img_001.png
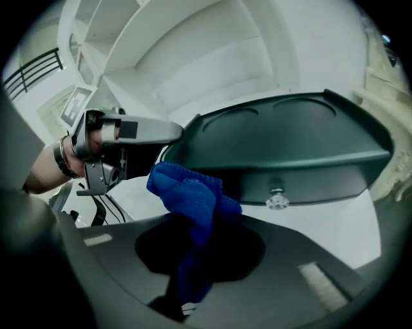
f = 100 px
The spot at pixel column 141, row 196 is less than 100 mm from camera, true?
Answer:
Nope.
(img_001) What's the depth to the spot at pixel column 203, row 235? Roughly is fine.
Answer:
88 mm.
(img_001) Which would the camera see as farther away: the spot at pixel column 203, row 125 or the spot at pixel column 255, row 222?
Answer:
The spot at pixel column 203, row 125.
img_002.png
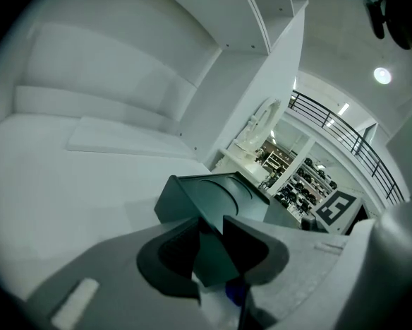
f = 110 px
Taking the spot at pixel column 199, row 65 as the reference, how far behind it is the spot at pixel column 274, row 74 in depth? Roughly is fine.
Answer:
311 mm.
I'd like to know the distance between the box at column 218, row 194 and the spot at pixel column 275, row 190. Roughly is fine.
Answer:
3675 mm.
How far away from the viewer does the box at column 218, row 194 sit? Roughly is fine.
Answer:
179 mm.
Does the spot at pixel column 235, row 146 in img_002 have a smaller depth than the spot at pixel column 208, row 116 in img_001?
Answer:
Nope.
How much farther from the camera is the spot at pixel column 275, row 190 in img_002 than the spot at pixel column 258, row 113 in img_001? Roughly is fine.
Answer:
2895 mm.
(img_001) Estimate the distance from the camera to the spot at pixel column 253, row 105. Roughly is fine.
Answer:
136 mm.
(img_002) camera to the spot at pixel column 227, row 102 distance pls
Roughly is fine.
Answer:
360 mm.
